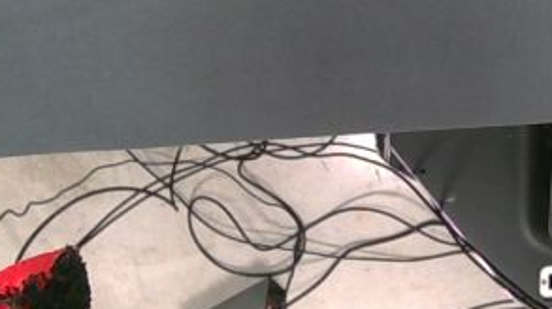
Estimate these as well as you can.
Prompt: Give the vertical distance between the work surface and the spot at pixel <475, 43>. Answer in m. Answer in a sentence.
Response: The spot at pixel <475, 43> is 0.000 m above the work surface.

